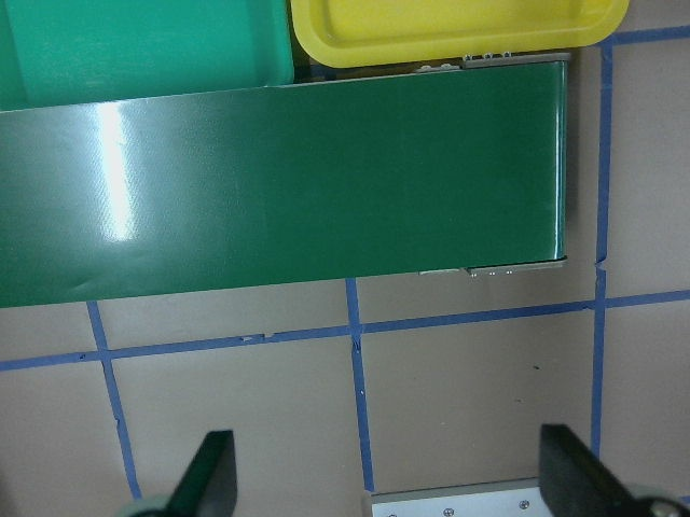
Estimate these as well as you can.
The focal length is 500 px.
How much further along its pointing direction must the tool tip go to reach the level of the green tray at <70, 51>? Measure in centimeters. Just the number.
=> 28.0
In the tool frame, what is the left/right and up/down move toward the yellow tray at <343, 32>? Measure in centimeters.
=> left: 1.6 / up: 21.6
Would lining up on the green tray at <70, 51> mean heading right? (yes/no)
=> No
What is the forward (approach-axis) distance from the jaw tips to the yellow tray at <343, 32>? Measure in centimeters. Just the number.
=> 28.2
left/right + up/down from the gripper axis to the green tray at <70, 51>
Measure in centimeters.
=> left: 24.4 / up: 20.2
